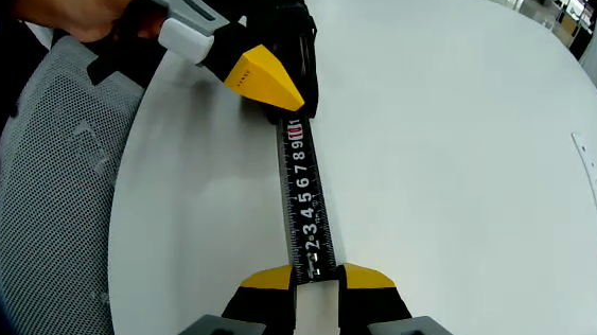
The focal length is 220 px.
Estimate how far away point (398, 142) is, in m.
0.160
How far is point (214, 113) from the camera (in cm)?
18.4
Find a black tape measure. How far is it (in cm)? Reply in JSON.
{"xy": [314, 265], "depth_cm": 10.4}
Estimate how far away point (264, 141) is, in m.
0.167
